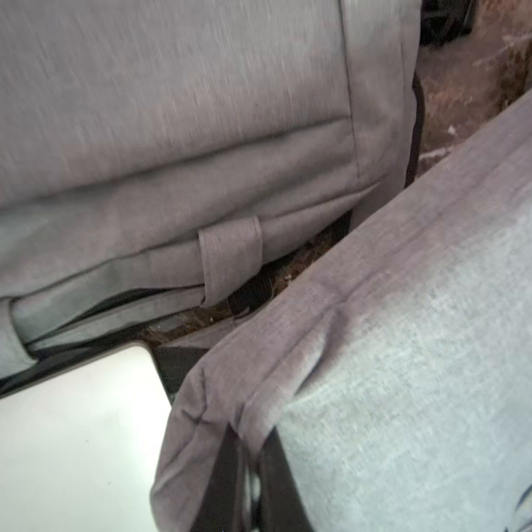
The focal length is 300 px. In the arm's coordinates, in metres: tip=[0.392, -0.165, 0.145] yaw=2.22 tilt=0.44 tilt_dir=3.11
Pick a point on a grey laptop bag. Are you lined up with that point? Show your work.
Grey laptop bag: at (479, 276)
Where the gripper would land: (203, 316)
Error right in the picture ≈ 0.069 m
Error up in the picture ≈ 0.047 m
Picture right, in the arm's axes = (cos(yaw), sin(yaw)) = (cos(2.22), sin(2.22)) = (-0.605, 0.797)
Picture up, in the arm's axes = (-sin(yaw), cos(yaw)) = (-0.797, -0.605)
Move = error right × picture right + error up × picture up = 0.069 × (-0.605, 0.797) + 0.047 × (-0.797, -0.605) = (-0.079, 0.027) m
Goal = tip + move = (0.392, -0.165) + (-0.079, 0.027) = (0.313, -0.138) m
Length of the move = √((-0.079)² + 0.027²) = 0.083 m
Lined up (within 0.02 m)? 0.083 ≥ 0.02, so no
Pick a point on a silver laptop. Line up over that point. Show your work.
Silver laptop: at (18, 437)
Where the gripper would land: (203, 316)
Error right in the picture ≈ -0.112 m
Error up in the picture ≈ -0.055 m
Picture right, in the arm's axes = (cos(yaw), sin(yaw)) = (cos(2.22), sin(2.22)) = (-0.605, 0.797)
Picture up, in the arm's axes = (-sin(yaw), cos(yaw)) = (-0.797, -0.605)
Move = error right × picture right + error up × picture up = -0.112 × (-0.605, 0.797) + (-0.055) × (-0.797, -0.605) = (0.112, -0.056) m
Goal = tip + move = (0.392, -0.165) + (0.112, -0.056) = (0.504, -0.221) m
Length of the move = √(0.112² + (-0.056)²) = 0.125 m
Lined up before moving (within 0.02 m)? 0.125 ≥ 0.02, so no
